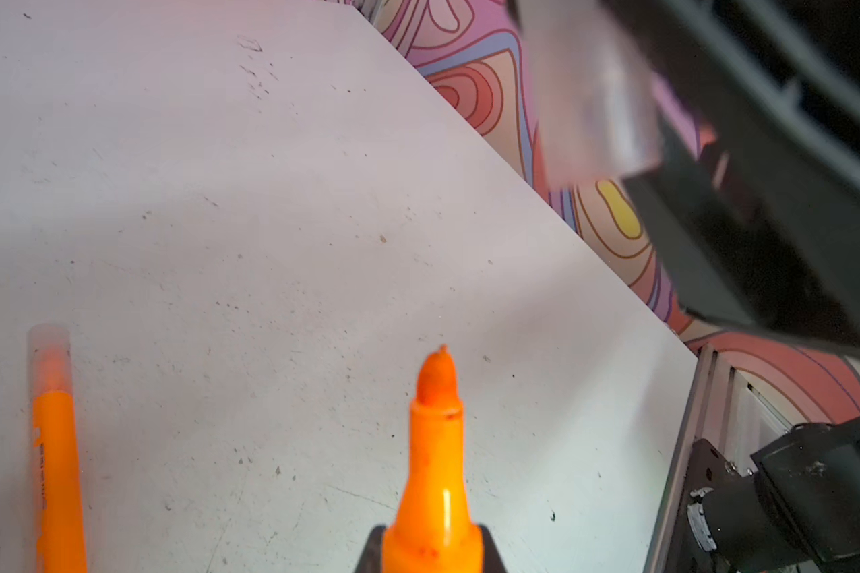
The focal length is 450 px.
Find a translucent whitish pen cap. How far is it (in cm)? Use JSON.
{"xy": [49, 337], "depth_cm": 22.4}
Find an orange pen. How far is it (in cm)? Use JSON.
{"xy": [431, 567], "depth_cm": 6.5}
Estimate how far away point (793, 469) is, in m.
0.31
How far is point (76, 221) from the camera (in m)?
0.28
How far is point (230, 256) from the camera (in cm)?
31.9
